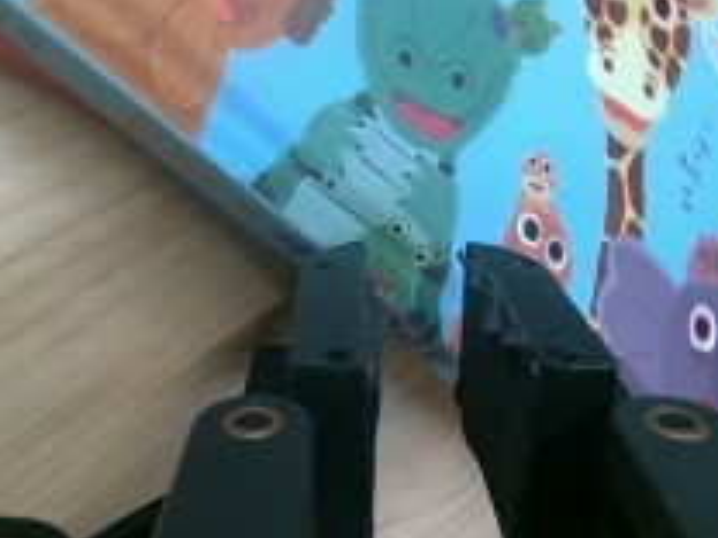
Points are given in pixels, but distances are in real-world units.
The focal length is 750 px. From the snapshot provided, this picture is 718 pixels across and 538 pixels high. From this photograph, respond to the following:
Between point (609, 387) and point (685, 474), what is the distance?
0.013m

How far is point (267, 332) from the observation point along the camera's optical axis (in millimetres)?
119

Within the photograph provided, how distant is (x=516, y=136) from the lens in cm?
13.3

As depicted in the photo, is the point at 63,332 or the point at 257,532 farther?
the point at 63,332

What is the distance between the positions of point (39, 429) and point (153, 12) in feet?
0.186

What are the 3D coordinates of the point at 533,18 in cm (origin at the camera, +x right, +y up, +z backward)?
(3.2, 4.6, -14.1)

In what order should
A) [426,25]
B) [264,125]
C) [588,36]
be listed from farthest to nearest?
[588,36], [426,25], [264,125]

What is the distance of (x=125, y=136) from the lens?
0.110 metres

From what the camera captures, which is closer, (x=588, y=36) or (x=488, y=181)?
(x=488, y=181)

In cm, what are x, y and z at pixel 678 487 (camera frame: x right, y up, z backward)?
(2.6, -1.8, -6.2)

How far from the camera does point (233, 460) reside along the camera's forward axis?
6.3 cm

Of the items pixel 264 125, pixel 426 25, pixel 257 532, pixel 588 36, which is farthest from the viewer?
pixel 588 36

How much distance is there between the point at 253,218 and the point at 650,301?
0.094 meters

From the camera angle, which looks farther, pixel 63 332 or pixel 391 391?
pixel 391 391

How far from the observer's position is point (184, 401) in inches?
4.38

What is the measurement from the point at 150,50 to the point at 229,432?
0.049m

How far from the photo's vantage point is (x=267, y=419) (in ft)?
0.228

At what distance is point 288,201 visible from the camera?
9.9 centimetres

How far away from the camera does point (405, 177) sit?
0.113 m

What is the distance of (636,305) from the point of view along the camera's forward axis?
154 mm

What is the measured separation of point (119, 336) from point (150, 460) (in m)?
0.019

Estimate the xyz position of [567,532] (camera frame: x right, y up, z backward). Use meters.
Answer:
(0.022, -0.028, -0.078)
